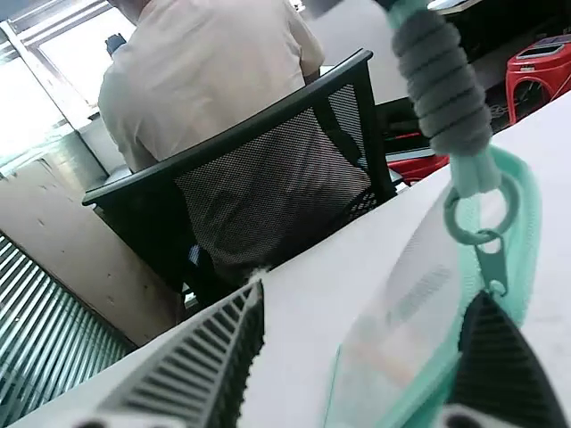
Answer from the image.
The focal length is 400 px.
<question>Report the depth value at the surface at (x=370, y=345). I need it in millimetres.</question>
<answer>346</answer>
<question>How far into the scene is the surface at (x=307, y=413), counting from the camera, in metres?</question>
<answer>0.329</answer>
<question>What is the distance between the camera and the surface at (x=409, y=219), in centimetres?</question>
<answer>46.2</answer>
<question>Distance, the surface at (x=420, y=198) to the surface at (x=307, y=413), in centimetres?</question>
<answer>28.0</answer>
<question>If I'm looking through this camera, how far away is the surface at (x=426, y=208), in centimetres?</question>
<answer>46.1</answer>
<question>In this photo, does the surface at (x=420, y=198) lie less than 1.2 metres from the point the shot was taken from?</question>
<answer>yes</answer>
